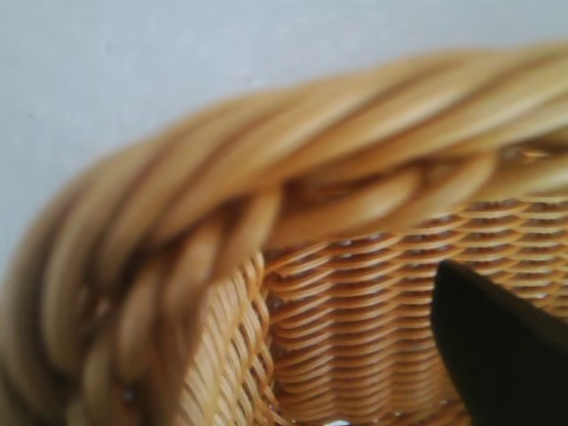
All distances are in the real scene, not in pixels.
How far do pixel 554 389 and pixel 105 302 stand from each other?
0.092 metres

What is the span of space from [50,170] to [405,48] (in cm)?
10.9

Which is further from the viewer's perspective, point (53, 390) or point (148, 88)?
point (148, 88)

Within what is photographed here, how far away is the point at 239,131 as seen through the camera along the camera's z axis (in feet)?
0.440

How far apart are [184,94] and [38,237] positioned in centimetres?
5.6

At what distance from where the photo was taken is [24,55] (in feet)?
0.358

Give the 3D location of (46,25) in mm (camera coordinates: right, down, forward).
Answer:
(-57, -41, 108)

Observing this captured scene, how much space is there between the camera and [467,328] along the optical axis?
0.107 metres

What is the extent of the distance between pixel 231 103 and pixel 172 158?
23 millimetres

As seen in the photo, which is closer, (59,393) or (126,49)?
(59,393)

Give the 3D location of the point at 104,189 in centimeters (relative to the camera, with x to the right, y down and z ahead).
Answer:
(-5.1, -0.3, 12.8)

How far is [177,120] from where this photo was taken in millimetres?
128

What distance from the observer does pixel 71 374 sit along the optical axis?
0.302ft

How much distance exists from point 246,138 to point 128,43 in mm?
40

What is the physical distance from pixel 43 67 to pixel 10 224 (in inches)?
1.72

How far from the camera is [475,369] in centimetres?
10.4

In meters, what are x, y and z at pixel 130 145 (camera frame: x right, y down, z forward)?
(-0.044, -0.015, 0.127)

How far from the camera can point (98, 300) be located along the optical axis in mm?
104

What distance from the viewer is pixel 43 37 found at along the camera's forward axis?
0.357 feet

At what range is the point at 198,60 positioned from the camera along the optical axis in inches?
4.85
